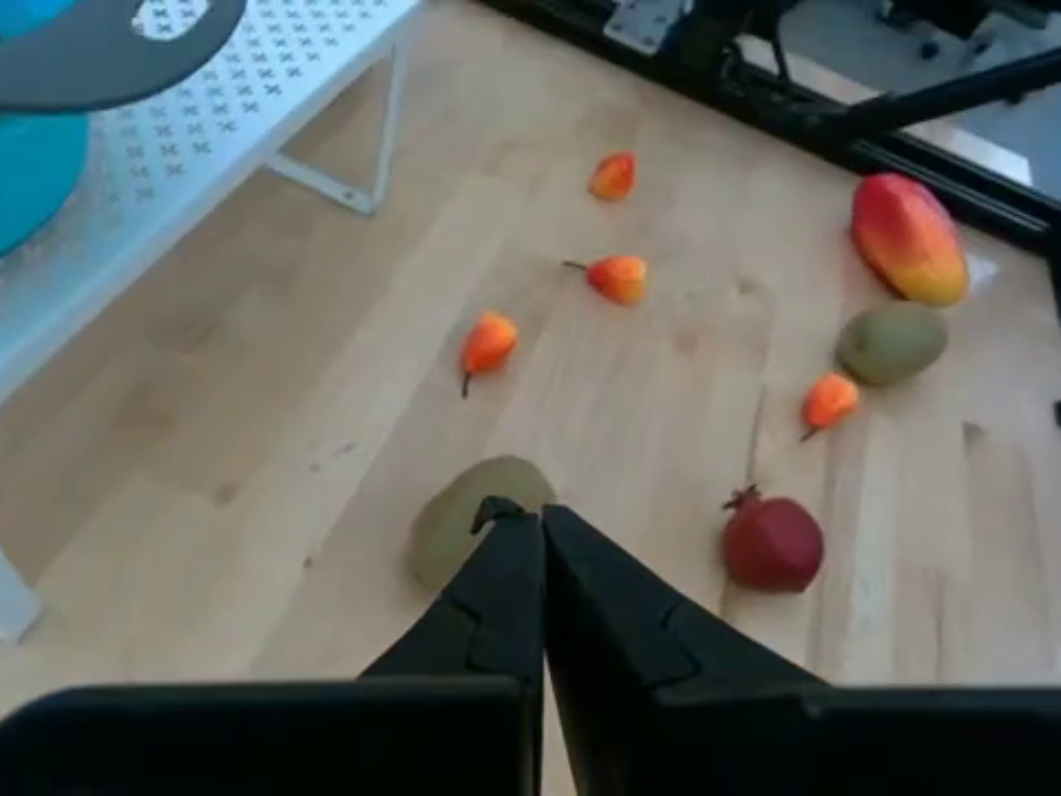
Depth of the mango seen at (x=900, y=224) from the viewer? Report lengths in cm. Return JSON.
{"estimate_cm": 52.9}
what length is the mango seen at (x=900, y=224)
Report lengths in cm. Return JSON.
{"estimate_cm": 12.1}
